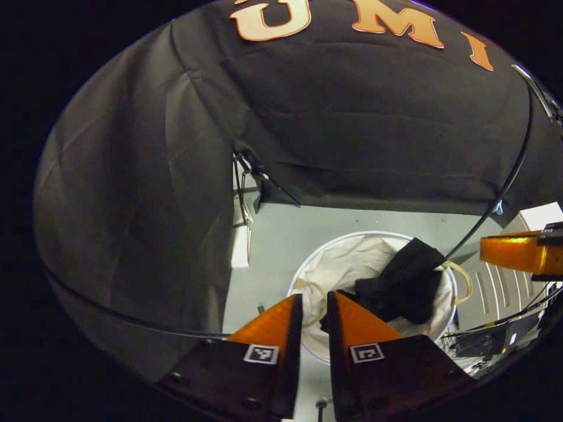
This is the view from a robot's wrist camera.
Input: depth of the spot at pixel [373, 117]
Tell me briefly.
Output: About 0.628 metres.
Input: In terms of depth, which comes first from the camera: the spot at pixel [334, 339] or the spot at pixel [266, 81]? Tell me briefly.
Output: The spot at pixel [334, 339] is in front.
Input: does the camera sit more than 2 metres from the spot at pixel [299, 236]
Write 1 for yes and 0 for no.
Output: 0
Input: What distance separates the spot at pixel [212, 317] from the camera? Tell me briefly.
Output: I'd say 0.827 metres.
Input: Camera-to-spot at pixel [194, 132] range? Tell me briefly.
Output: I'd say 0.716 metres.
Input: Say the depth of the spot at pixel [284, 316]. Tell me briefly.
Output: 0.119 metres or so.
